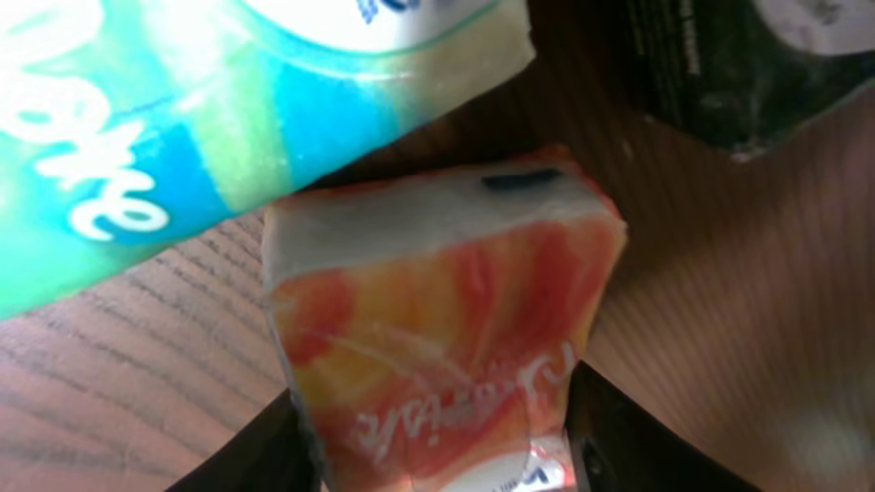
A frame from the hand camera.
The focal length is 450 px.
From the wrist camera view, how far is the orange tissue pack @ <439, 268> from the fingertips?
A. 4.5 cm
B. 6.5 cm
A
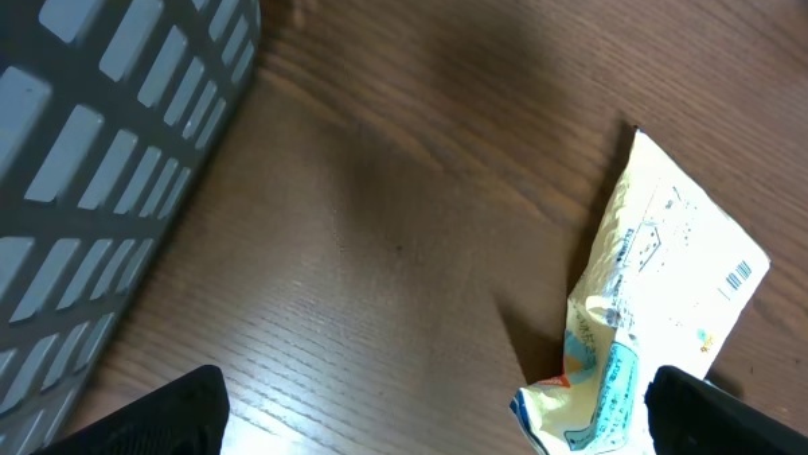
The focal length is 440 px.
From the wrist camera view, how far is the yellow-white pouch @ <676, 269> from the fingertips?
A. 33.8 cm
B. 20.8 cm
B
